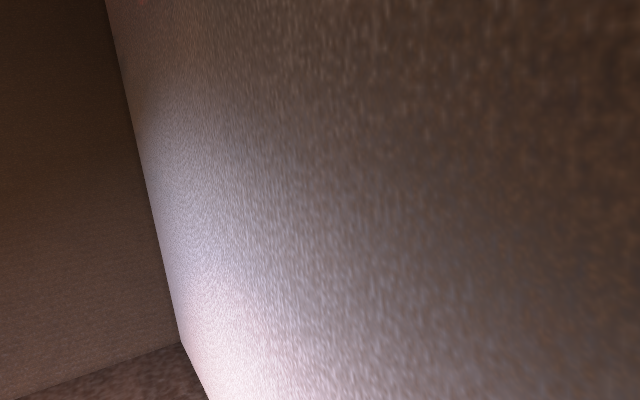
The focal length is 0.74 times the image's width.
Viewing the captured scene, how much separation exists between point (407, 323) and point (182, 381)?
2743 mm

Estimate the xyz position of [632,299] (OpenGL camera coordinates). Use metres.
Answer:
(0.240, -0.076, -0.369)

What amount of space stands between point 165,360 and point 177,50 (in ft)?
8.027

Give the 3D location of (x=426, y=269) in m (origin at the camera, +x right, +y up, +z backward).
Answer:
(0.133, -0.087, -0.598)

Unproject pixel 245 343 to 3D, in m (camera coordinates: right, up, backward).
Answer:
(-0.250, -0.482, -1.612)

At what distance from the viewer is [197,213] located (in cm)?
183.8

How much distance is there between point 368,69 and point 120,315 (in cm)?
316.9

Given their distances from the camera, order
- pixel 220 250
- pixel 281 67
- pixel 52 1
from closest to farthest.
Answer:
pixel 281 67, pixel 220 250, pixel 52 1

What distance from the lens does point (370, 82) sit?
614 mm

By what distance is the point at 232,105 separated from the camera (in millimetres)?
1144

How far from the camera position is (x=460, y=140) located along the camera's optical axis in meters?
0.494

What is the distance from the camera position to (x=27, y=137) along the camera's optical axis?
283.8cm

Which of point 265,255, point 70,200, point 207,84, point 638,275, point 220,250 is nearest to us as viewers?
point 638,275

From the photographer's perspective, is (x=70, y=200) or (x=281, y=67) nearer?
(x=281, y=67)

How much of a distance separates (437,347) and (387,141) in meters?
0.272

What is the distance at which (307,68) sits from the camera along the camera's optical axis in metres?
0.759

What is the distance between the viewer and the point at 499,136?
0.448 meters

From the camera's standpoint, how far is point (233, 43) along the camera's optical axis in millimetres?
1038

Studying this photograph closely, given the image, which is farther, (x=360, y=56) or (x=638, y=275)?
(x=360, y=56)

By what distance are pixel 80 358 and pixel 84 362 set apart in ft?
0.134

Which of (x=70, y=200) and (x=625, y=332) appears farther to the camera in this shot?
(x=70, y=200)

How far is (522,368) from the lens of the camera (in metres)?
0.490

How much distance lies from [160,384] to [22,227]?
4.210 ft
